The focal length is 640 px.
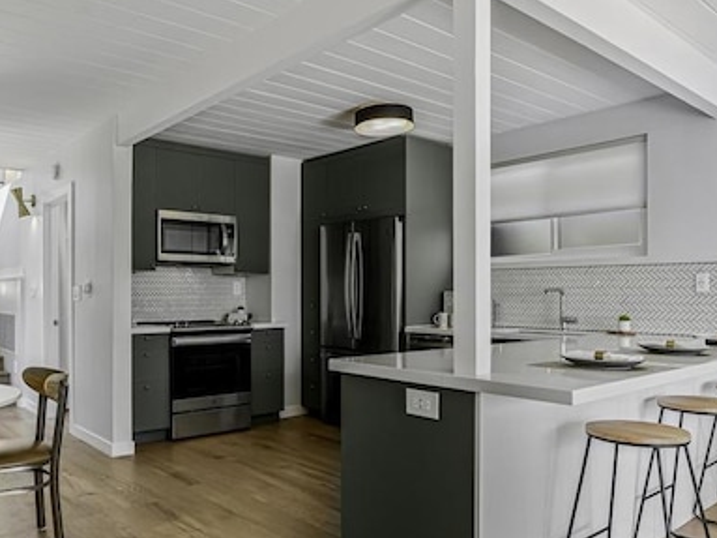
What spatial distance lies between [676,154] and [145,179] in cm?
379

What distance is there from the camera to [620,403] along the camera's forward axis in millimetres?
2929

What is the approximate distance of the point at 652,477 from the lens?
3.12 meters

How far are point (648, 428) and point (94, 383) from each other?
3.91 meters

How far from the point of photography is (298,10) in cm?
291

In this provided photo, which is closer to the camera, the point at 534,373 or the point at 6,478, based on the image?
the point at 534,373

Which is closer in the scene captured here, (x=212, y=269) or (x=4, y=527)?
(x=4, y=527)

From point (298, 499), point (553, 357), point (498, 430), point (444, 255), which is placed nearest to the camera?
point (498, 430)

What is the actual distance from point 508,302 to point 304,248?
78.5 inches

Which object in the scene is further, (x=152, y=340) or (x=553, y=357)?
(x=152, y=340)

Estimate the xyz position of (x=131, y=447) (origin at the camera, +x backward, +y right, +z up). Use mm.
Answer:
(-4502, -1688, -1327)

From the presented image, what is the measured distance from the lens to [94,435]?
4723 millimetres

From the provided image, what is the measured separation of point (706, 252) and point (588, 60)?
1.45m

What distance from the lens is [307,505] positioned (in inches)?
136

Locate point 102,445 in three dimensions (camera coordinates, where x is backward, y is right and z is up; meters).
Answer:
(-4.57, -1.95, -1.34)

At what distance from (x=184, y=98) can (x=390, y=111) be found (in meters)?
1.39

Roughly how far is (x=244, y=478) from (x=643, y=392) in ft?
7.56

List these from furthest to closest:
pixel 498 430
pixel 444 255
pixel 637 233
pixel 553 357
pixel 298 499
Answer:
1. pixel 444 255
2. pixel 637 233
3. pixel 298 499
4. pixel 553 357
5. pixel 498 430

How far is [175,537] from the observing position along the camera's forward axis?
2917 mm

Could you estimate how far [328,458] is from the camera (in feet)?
14.6

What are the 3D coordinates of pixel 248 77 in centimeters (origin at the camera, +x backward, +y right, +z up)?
(-321, -56, 95)

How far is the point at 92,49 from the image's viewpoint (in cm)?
336

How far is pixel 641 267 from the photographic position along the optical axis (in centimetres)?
450
